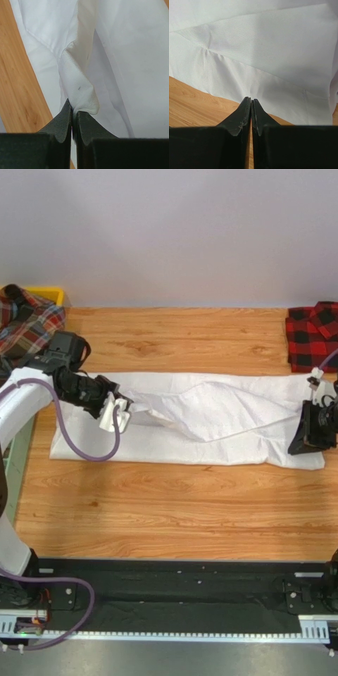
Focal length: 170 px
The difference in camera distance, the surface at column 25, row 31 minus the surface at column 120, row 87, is 8.9 centimetres.
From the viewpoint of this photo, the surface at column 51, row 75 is 33.5 centimetres away.
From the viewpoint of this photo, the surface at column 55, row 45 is 29.1 centimetres away.
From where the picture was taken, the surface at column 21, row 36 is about 36.5 centimetres away.
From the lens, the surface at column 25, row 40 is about 35.5 centimetres away.
